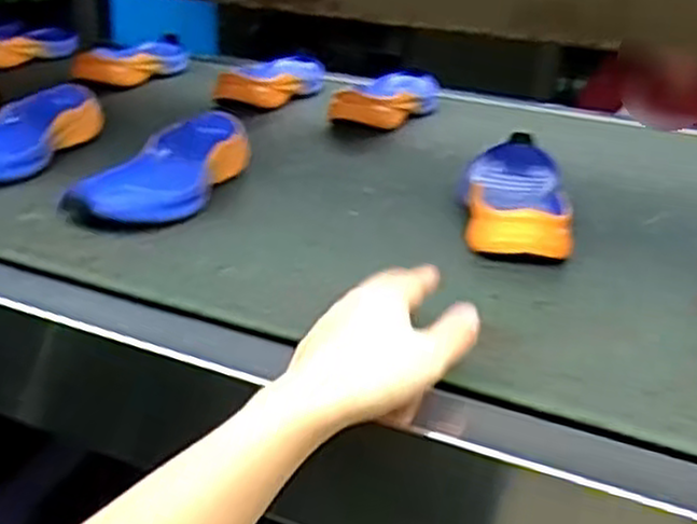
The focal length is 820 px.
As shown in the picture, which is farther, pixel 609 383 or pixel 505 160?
pixel 505 160

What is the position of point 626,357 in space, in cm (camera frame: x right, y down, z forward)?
(17.2, 5.9, 50.5)

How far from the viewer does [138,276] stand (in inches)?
21.96

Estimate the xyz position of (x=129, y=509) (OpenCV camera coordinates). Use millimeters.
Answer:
(-89, 101, 332)

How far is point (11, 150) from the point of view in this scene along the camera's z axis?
2.388 ft

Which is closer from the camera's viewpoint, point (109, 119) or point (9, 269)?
point (9, 269)

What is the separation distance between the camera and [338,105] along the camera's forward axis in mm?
916

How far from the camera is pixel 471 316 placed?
44.8 cm

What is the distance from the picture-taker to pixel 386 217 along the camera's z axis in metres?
0.697

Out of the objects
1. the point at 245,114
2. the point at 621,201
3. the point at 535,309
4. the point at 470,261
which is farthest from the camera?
the point at 245,114

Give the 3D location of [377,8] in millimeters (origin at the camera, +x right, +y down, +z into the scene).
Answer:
(9, -77, 247)

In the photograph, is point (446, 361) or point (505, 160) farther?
point (505, 160)

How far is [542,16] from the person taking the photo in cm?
22.5

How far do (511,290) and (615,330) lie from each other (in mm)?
79

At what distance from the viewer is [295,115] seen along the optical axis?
980 millimetres

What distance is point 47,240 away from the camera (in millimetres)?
606

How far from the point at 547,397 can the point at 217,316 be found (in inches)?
8.43

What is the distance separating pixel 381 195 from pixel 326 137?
0.199m

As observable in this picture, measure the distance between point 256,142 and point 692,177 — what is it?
45.0 centimetres

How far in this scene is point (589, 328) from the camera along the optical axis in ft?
1.779

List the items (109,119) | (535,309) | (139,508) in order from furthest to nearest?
(109,119)
(535,309)
(139,508)

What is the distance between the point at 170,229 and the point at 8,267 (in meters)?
0.131

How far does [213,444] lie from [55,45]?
0.990m
